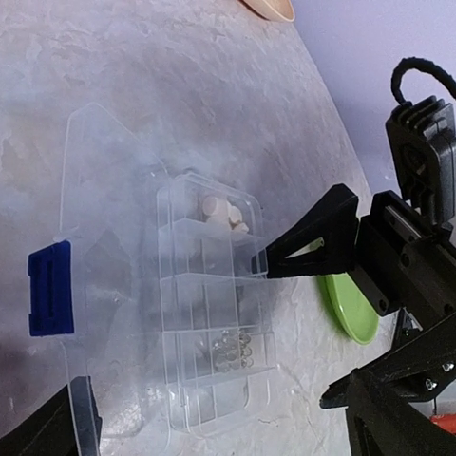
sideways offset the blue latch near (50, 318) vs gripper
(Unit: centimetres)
left: 4.6 centimetres

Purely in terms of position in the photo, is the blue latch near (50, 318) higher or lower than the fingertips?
higher

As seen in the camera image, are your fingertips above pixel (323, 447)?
yes

